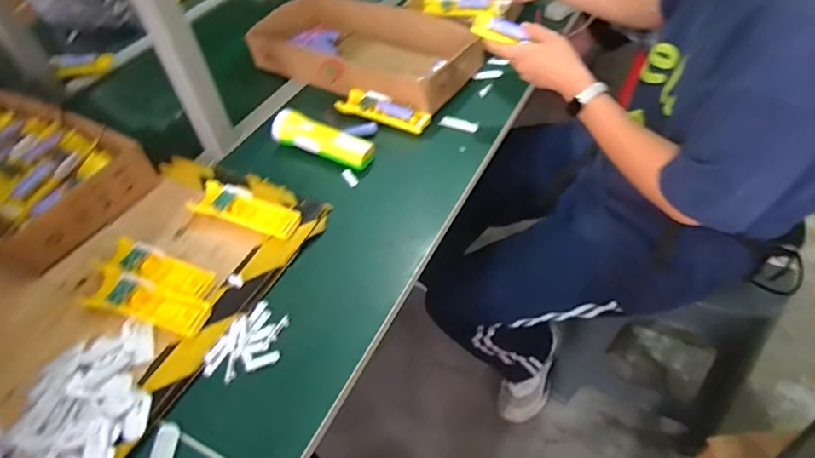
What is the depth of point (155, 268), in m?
0.640
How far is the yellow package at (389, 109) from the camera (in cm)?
85.5
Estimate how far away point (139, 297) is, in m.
0.604
